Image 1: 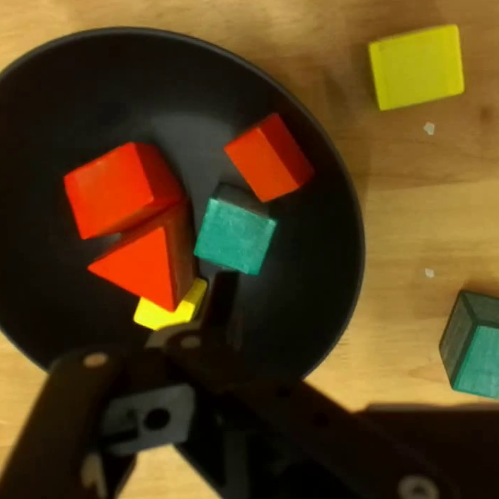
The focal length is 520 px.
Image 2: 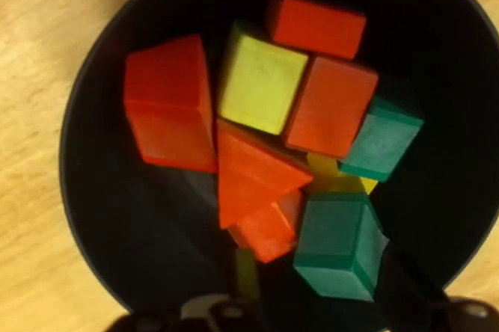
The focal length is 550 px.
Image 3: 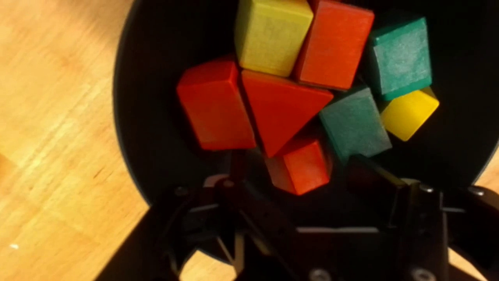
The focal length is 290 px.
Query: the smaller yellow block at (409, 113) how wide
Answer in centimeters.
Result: 1.9 cm
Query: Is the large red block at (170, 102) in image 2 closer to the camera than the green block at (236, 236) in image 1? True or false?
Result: true
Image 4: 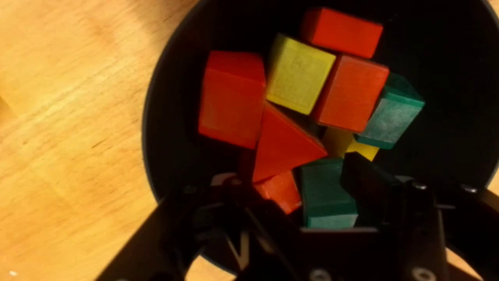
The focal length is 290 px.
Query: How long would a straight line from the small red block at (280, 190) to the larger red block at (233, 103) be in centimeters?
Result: 5.9 cm
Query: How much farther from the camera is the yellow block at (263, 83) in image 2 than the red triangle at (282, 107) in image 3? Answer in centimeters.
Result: 7.2 cm
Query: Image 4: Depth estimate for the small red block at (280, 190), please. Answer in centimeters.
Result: 16.5 cm
